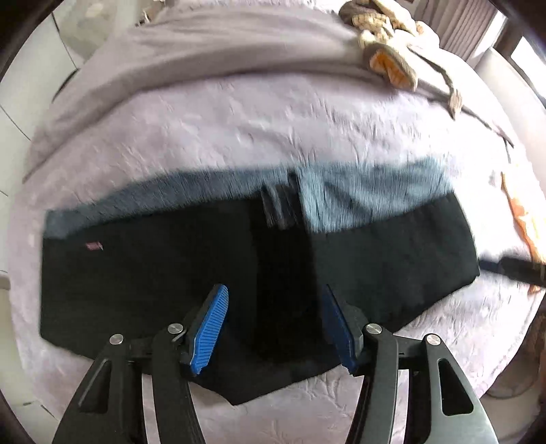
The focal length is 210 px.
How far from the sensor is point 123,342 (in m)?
0.062

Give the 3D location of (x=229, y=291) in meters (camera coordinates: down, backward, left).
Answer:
(0.048, -0.160, 0.036)

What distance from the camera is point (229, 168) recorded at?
0.211 metres

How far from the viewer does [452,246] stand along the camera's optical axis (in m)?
0.161

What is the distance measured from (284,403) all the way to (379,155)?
297 mm

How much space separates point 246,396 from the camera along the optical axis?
13.4cm

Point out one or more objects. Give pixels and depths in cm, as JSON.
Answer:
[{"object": "pale bedspread", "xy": [239, 129], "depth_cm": 22.8}]

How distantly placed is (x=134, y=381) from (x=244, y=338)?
0.356 feet

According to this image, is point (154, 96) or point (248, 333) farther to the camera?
point (154, 96)

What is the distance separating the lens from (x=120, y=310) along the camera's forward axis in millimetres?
150

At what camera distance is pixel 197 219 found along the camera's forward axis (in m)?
0.171

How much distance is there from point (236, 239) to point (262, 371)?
0.110 metres

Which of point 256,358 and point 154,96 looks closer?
point 256,358

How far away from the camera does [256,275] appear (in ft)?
0.531

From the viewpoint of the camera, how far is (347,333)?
74 mm

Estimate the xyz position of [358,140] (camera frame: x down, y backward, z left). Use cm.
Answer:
(-11.5, -23.3, -10.7)

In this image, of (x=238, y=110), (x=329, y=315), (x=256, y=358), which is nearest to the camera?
(x=329, y=315)

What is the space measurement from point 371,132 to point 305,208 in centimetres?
17.4
